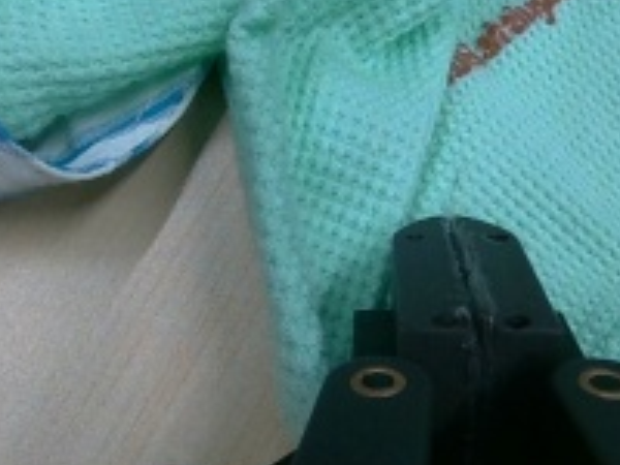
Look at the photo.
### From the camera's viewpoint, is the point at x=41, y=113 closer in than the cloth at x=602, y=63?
yes

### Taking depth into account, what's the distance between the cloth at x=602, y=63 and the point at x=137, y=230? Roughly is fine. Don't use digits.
nine centimetres

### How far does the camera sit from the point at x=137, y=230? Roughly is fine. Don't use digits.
twelve centimetres

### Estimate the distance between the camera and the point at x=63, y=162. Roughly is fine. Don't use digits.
eleven centimetres

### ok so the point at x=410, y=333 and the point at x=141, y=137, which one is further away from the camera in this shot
the point at x=141, y=137

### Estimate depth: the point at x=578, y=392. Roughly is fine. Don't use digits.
six centimetres

